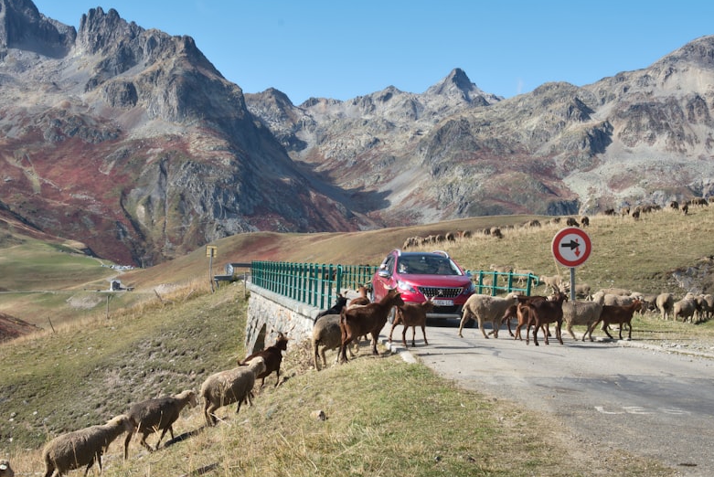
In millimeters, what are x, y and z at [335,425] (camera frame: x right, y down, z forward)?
(-285, 2372, 8998)

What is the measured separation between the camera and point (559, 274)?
31.0m

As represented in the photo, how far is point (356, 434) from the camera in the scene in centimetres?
821

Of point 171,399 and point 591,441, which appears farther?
point 171,399

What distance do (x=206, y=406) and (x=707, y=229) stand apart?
30260mm

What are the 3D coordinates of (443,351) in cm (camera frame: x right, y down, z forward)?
(178, 233, 1473)

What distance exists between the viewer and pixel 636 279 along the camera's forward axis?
3088 cm

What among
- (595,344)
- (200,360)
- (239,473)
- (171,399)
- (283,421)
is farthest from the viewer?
(200,360)

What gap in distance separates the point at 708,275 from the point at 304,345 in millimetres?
19332

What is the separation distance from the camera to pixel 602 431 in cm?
789

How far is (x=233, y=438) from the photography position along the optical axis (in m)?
10.9

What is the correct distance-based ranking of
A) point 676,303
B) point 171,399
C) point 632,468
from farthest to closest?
point 676,303 > point 171,399 > point 632,468

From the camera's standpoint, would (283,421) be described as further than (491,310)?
No

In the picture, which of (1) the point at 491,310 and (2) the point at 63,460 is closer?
(2) the point at 63,460

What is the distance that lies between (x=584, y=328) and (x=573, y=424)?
15.2m

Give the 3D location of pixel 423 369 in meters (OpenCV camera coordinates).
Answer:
(1.11, 2.19, 11.91)

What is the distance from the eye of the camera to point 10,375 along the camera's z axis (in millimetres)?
32421

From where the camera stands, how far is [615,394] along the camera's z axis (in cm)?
1032

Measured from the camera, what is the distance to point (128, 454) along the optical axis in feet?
44.3

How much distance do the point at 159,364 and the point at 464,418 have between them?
25.7 m

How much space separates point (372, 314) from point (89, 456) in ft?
19.2

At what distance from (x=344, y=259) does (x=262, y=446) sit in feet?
188

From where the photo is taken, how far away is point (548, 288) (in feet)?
99.8
